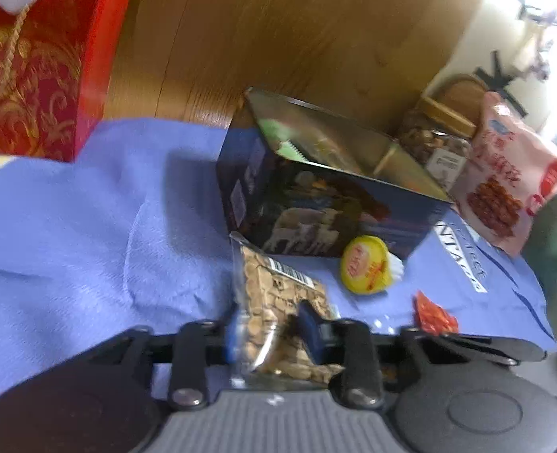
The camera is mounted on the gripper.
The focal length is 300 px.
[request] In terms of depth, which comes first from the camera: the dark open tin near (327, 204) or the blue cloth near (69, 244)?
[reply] The blue cloth
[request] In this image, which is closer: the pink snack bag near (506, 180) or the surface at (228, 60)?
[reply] The surface at (228, 60)
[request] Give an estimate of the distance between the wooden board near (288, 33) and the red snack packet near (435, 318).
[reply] About 34.1cm
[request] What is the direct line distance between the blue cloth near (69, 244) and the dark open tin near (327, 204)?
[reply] About 18.0cm
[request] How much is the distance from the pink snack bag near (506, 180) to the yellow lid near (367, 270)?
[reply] About 37.7cm
